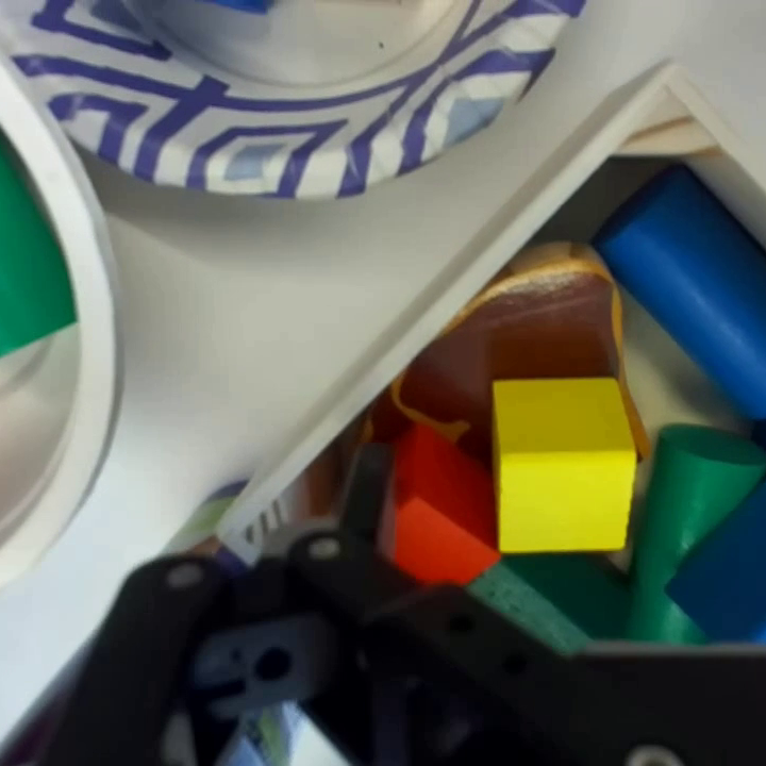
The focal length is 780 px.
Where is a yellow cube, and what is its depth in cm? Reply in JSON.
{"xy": [566, 469], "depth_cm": 17.0}
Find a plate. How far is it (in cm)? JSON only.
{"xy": [247, 150], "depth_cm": 17.2}
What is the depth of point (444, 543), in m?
0.181
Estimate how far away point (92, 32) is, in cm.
17.9
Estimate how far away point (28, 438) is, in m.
0.213
